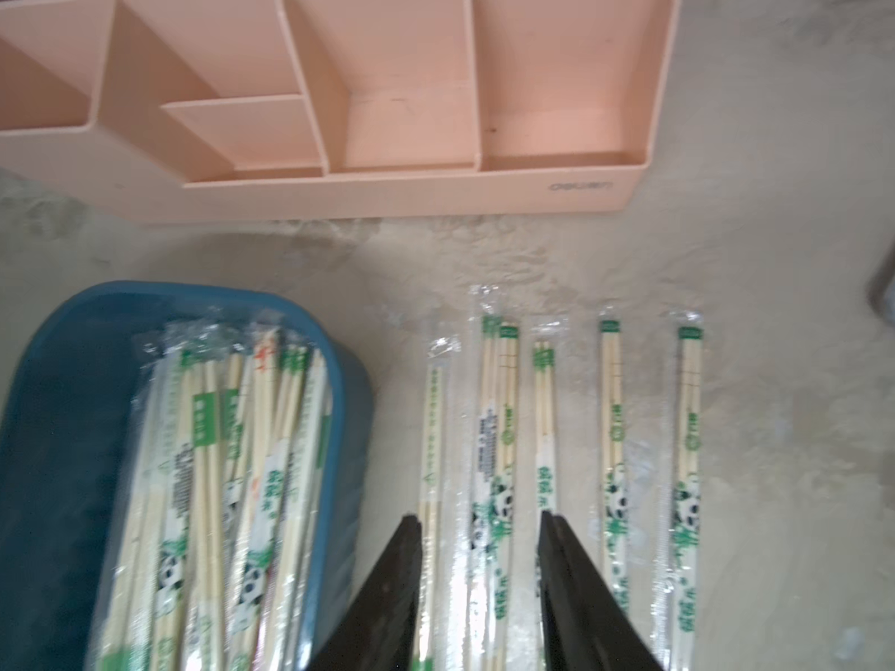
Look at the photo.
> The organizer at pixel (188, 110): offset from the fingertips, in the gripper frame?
left: 15.1cm; up: 9.7cm; forward: 15.6cm
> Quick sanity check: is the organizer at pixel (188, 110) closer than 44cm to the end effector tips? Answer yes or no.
yes
